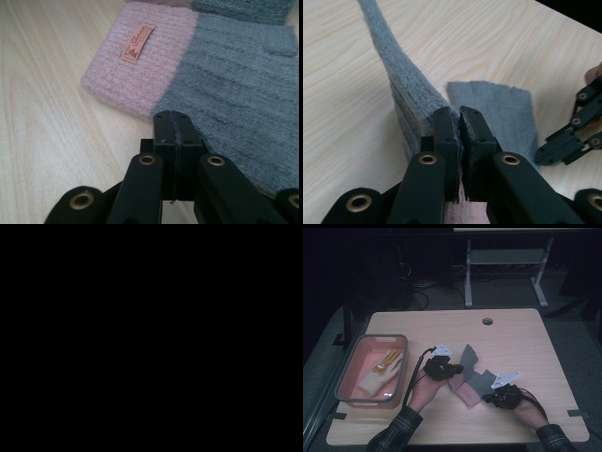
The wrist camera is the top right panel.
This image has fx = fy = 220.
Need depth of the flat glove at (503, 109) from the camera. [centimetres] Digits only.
23.8
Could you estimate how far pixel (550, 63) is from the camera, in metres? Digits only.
0.307
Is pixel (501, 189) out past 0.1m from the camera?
nope
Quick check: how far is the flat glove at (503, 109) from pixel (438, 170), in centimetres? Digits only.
18.3
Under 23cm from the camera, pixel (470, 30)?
nope
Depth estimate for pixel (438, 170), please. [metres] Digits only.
0.066
